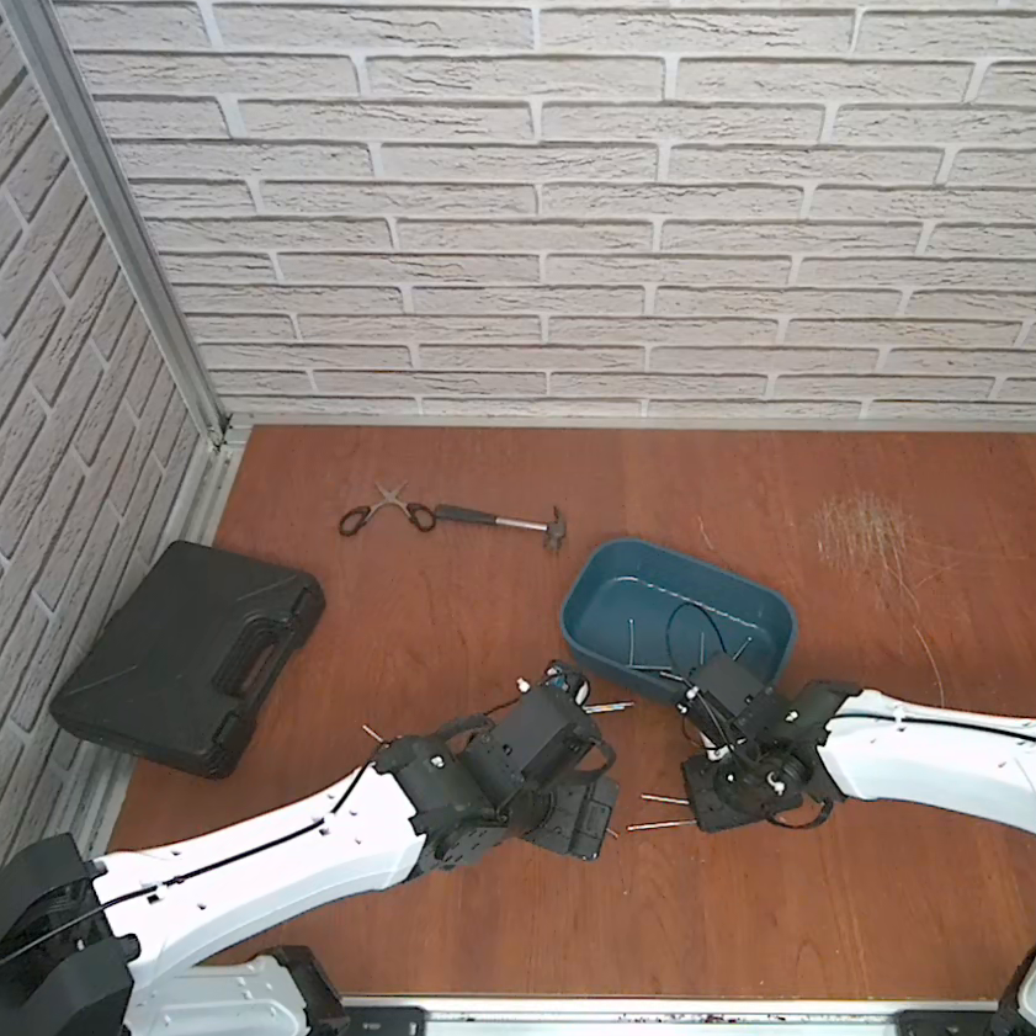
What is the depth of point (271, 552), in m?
1.096
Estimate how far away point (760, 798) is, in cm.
74.7
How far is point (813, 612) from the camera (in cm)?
104.5
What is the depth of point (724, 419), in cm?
126.8
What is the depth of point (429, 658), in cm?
99.8
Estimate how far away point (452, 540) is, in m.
1.110
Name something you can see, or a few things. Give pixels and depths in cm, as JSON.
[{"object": "small black-handled hammer", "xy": [554, 531], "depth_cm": 110.0}, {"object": "black plastic tool case", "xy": [176, 681], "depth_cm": 91.5}, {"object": "black-handled scissors", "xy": [352, 520], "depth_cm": 112.2}]
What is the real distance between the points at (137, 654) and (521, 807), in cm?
53.0
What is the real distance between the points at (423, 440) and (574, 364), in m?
0.233
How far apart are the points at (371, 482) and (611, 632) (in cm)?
37.9
